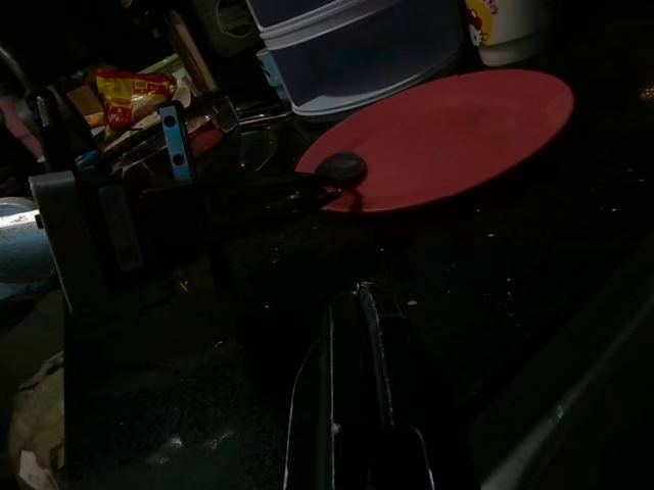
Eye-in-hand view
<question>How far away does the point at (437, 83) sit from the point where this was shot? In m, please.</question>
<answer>0.413</answer>
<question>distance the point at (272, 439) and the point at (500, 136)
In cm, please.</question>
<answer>25.5</answer>
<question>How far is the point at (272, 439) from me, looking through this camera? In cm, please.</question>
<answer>18.9</answer>
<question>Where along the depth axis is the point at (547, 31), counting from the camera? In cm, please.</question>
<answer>41.2</answer>
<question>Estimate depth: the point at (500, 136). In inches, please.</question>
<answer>12.0</answer>
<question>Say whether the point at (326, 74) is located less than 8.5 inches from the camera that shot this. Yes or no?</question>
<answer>no</answer>
